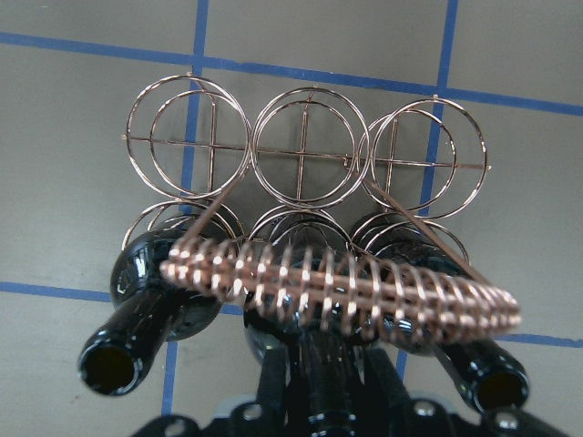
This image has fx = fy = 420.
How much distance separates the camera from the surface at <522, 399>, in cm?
17.7
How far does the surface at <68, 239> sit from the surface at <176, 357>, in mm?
158
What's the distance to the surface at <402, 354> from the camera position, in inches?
17.3
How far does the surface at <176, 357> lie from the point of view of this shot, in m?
0.430
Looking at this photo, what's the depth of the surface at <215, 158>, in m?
0.408
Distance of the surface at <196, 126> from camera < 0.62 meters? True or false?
True.
